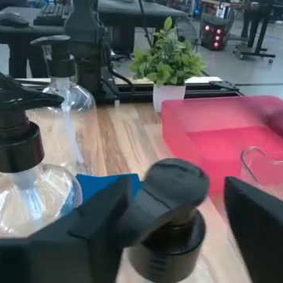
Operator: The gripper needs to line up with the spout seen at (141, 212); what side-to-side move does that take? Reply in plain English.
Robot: The off-center distance of the spout seen at (141, 212) from the gripper centerline is 1.4 cm to the left.
